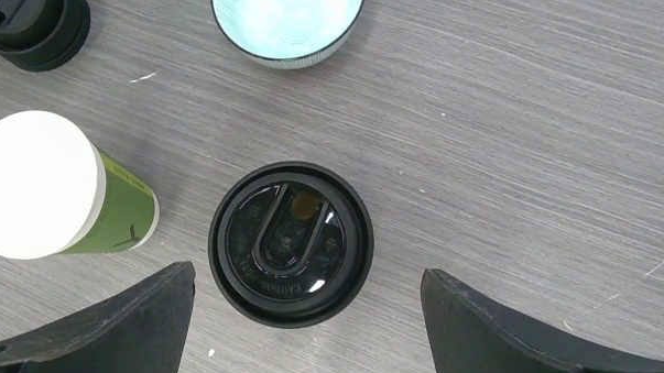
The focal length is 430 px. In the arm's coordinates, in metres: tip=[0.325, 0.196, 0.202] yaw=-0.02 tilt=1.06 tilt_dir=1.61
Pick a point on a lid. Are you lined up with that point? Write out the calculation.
Lid: at (291, 236)
Where the gripper would land if lowered straight down: (322, 287)
Error right in the picture ~ -0.016 m
Error up in the picture ~ 0.026 m
Picture right, in the arm's axes = (cos(yaw), sin(yaw)) = (cos(-0.02), sin(-0.02)) = (1.000, -0.020)
Picture up, in the arm's axes = (-sin(yaw), cos(yaw)) = (0.020, 1.000)
Move = error right * picture right + error up * picture up = -0.016 * (1.000, -0.020) + 0.026 * (0.020, 1.000) = (-0.015, 0.026) m
Target = tip + move = (0.325, 0.196) + (-0.015, 0.026) = (0.310, 0.222) m
Length of the move = sqrt((-0.015)**2 + 0.026**2) = 0.030 m
Lined up (within 0.02 m)? 0.030 >= 0.02, so no
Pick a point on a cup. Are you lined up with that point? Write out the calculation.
Cup: at (43, 194)
Where the gripper would land if lowered straight down: (322, 287)
Error right in the picture ~ -0.162 m
Error up in the picture ~ 0.054 m
Picture right, in the arm's axes = (cos(yaw), sin(yaw)) = (cos(-0.02), sin(-0.02)) = (1.000, -0.020)
Picture up, in the arm's axes = (-sin(yaw), cos(yaw)) = (0.020, 1.000)
Move = error right * picture right + error up * picture up = -0.162 * (1.000, -0.020) + 0.054 * (0.020, 1.000) = (-0.161, 0.057) m
Target = tip + move = (0.325, 0.196) + (-0.161, 0.057) = (0.164, 0.253) m
Length of the move = sqrt((-0.161)**2 + 0.057**2) = 0.171 m
Lined up (within 0.02 m)? 0.171 >= 0.02, so no
